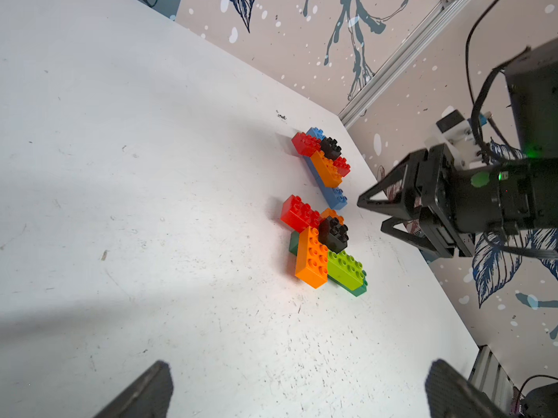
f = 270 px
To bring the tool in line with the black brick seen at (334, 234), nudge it right.
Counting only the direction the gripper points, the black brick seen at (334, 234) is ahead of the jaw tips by 9 in.
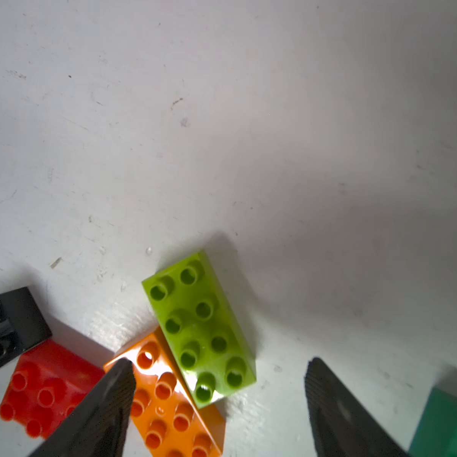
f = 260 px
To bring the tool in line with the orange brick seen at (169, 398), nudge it left.
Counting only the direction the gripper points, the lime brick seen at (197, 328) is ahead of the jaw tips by 1 in.
